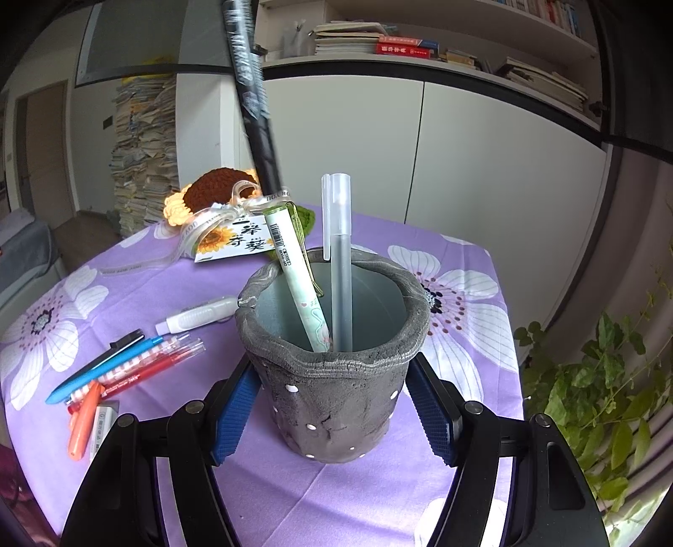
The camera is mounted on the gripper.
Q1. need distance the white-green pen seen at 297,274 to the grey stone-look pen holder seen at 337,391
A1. 4.9 centimeters.

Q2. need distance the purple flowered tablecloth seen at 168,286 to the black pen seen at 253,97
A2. 25.7 centimeters.

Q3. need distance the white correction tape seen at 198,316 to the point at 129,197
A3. 146.7 centimeters.

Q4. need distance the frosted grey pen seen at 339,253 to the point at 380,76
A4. 61.4 centimeters.

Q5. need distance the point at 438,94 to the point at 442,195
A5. 25.3 centimeters.

